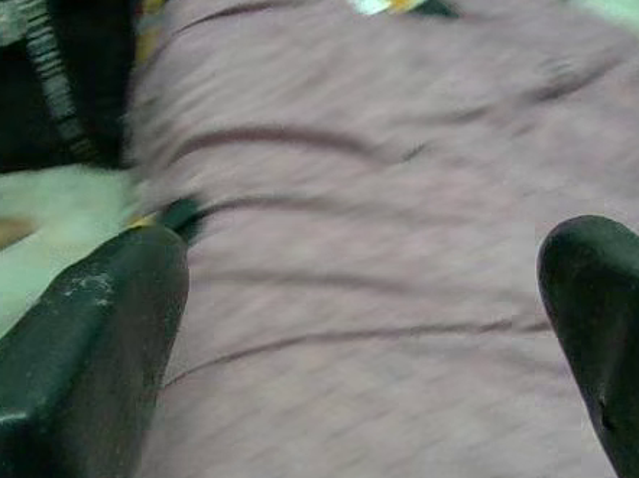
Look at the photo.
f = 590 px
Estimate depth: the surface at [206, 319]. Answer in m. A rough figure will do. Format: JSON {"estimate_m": 0.31}
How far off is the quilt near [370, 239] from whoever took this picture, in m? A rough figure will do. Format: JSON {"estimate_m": 0.34}
